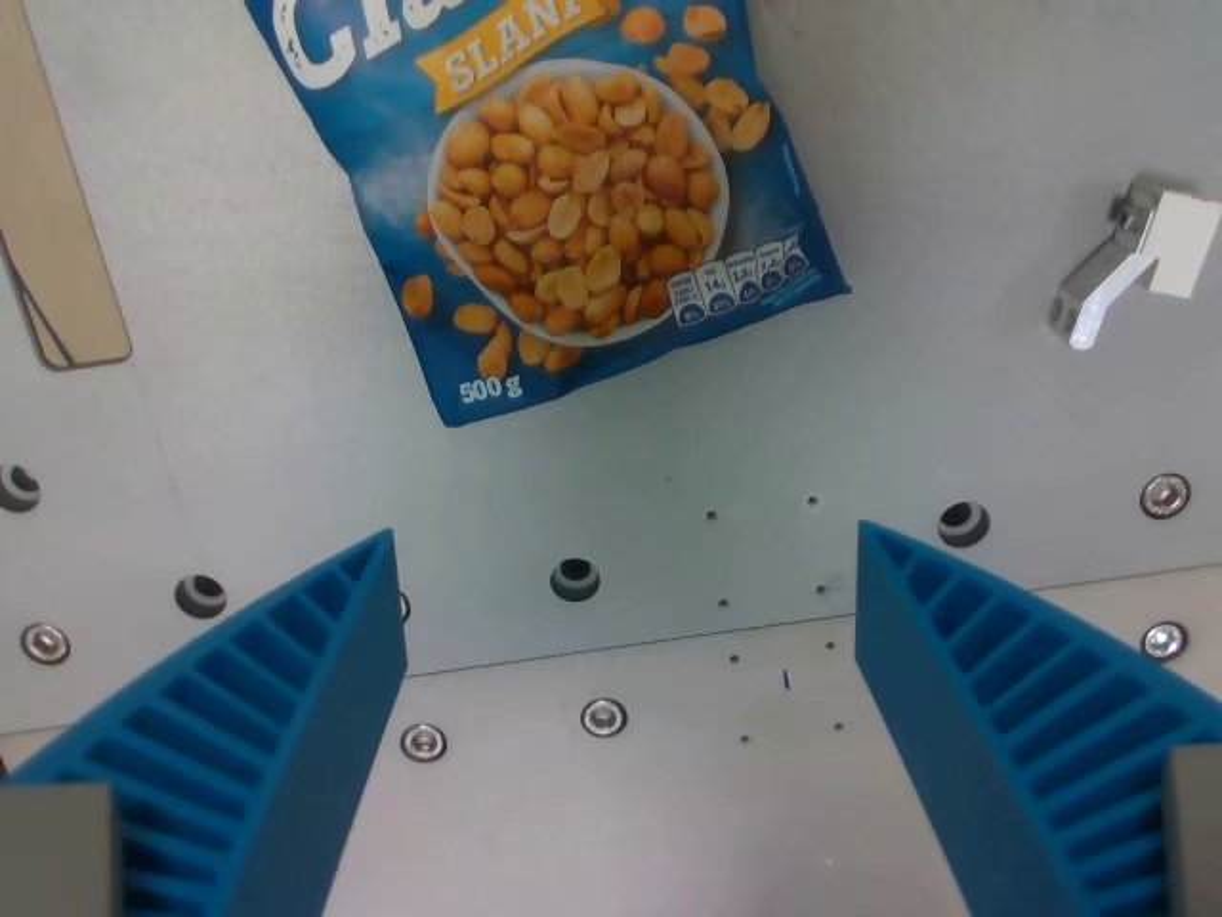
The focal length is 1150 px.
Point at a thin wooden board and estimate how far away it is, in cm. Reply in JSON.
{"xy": [54, 211], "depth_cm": 39.8}
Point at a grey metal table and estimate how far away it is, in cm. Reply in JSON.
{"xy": [631, 459], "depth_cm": 44.4}
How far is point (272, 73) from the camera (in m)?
0.378
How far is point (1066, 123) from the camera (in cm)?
39.0
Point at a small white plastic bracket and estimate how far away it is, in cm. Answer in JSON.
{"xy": [1131, 258], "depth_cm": 39.2}
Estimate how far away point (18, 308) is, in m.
0.414
